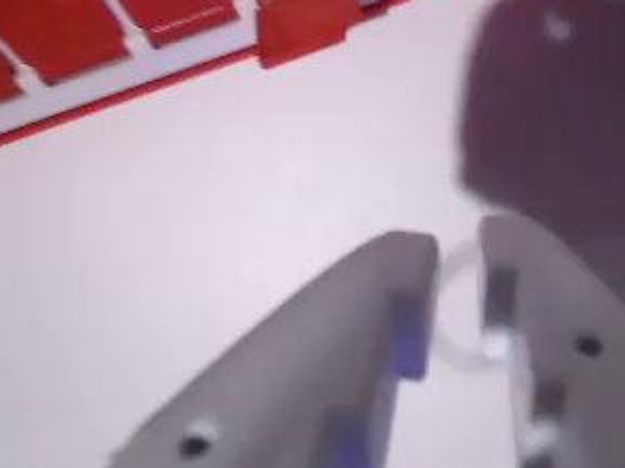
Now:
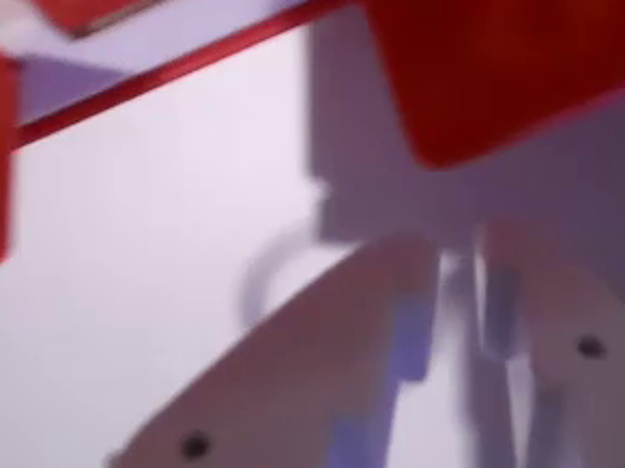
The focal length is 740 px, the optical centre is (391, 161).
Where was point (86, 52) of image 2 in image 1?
out of view
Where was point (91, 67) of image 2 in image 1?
out of view
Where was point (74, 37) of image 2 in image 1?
out of view
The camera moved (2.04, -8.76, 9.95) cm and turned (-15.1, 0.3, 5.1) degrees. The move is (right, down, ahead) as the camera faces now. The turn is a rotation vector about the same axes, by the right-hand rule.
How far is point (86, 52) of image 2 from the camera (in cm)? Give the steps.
In image 1: out of view, so can't triangulate
Depth ≈ 8.1 cm
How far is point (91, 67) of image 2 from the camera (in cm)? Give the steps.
In image 1: out of view, so can't triangulate
Depth ≈ 8.4 cm
